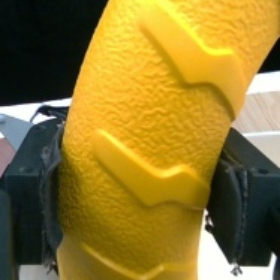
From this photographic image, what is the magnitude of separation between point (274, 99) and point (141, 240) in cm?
45.9

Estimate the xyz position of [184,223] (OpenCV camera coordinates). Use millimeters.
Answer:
(11, 20, 82)

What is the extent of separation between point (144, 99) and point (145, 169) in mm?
16

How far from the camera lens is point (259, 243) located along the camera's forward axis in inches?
3.13

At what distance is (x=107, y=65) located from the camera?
7.3cm

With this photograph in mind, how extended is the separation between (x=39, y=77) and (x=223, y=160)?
1372 mm

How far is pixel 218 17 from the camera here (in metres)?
0.07

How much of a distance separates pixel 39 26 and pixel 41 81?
269 mm

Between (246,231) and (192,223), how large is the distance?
0.041ft

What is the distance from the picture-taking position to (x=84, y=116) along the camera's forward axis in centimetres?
7.7

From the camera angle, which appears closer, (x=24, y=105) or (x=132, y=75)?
(x=132, y=75)

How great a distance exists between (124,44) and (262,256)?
0.191 ft

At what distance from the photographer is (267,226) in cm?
7.8

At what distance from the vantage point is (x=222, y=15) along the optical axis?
0.07 metres

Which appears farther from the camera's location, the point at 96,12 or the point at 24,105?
the point at 24,105

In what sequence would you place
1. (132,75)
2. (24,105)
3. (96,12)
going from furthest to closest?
(24,105) → (96,12) → (132,75)

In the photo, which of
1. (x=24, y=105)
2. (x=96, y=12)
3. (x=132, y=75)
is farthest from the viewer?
(x=24, y=105)

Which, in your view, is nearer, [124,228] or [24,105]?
[124,228]

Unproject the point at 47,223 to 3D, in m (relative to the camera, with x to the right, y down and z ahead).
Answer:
(-0.022, 0.019, 0.074)

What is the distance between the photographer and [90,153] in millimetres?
77

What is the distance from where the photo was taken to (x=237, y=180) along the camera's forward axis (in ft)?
0.26

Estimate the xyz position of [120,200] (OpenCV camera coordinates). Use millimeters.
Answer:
(-5, 14, 77)

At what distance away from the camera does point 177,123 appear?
7.3 cm
